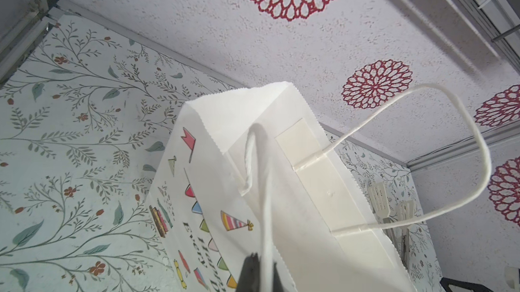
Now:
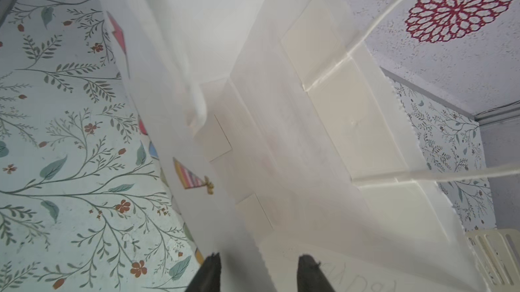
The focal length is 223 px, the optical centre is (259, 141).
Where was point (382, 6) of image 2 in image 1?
[323, 83]
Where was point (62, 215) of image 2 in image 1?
[32, 283]
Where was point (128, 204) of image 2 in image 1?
[102, 265]
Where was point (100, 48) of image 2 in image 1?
[86, 117]
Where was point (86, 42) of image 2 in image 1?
[73, 113]
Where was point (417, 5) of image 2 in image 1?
[348, 83]
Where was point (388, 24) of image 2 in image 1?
[329, 95]
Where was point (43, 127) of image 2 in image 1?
[21, 193]
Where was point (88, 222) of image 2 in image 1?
[59, 288]
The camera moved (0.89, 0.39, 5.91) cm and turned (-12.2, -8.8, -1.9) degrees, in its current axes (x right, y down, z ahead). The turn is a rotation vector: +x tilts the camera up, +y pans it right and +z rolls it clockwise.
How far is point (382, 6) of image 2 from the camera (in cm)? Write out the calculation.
Match in image 1: (323, 83)
Lens distortion: small, but non-square pixels can throw off triangulation
Depth ≈ 46.3 cm
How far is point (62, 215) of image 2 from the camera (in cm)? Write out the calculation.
Match in image 1: (32, 283)
Lens distortion: small, but non-square pixels can throw off triangulation
Depth ≈ 26.5 cm
